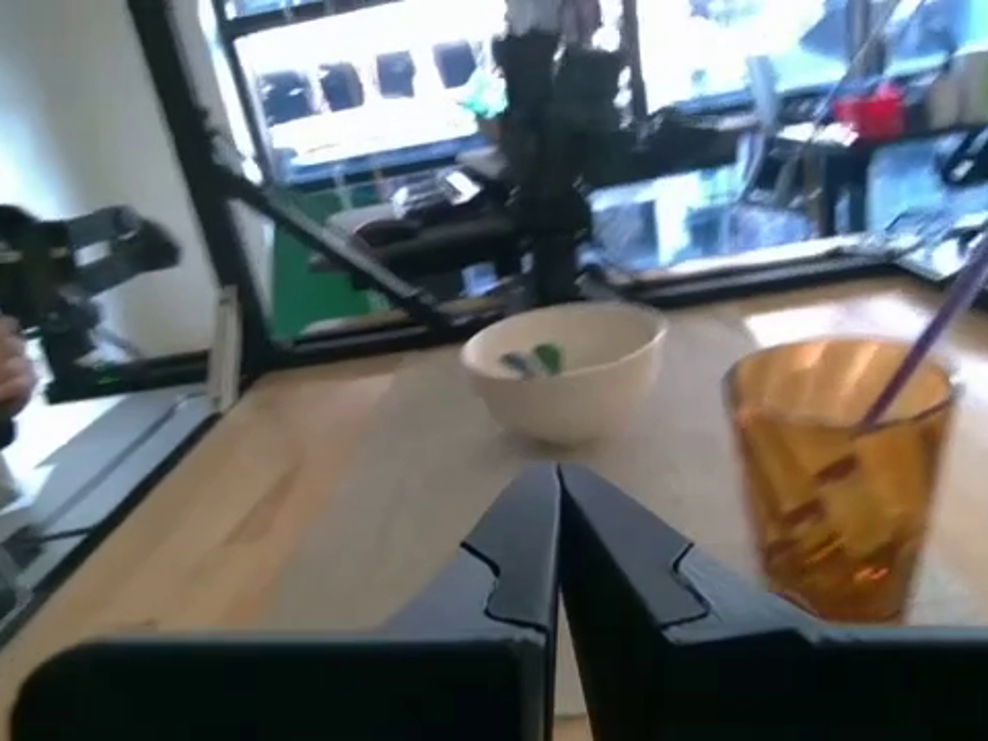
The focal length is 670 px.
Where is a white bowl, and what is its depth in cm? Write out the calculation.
Position in the image: (573, 408)
Endpoints: (470, 374), (657, 374)
Size in the image = 657 − 470 = 187 px
True size ≈ 12.9 cm
Depth = focal length × true size / size in the image = 670 × 12.9 / 187 = 46.2 cm
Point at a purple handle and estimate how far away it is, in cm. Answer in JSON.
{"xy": [970, 285], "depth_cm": 26.9}
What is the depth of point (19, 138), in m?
2.70
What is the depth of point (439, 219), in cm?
114.0
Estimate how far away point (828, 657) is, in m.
0.04
